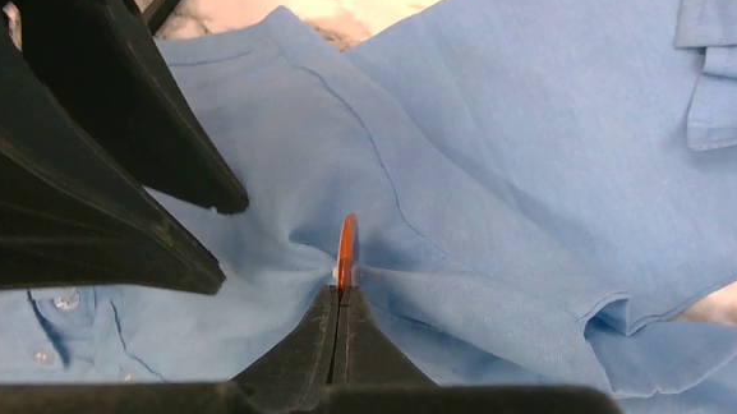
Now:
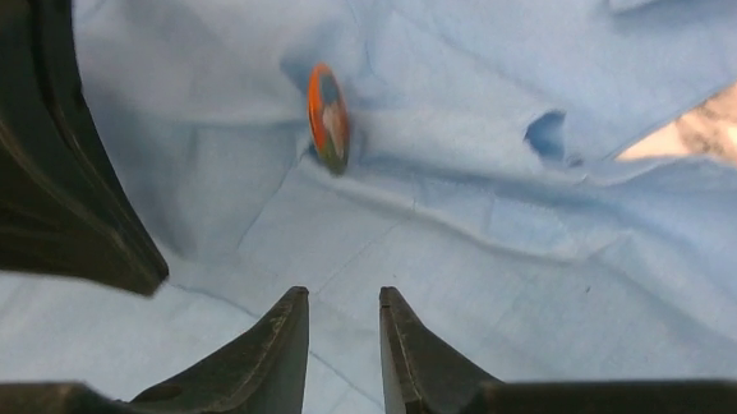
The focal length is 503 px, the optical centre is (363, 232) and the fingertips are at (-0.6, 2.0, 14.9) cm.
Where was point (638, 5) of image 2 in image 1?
[719, 146]
